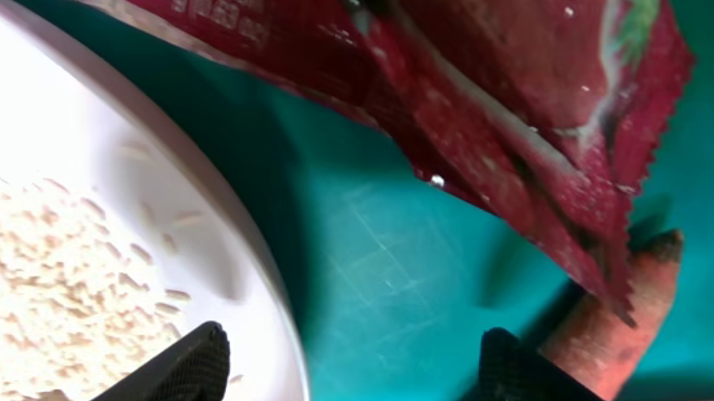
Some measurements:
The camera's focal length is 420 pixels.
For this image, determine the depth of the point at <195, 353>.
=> 3.1 inches
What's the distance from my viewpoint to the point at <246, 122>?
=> 3.4 inches
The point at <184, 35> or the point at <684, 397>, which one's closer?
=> the point at <184, 35>
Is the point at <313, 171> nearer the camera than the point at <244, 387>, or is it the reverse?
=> the point at <313, 171>
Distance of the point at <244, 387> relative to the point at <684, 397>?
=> 4.8 inches
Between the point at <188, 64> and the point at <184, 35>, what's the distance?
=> 0.3 inches
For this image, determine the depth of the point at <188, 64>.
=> 3.1 inches
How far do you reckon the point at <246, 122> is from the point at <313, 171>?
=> 0.7 inches
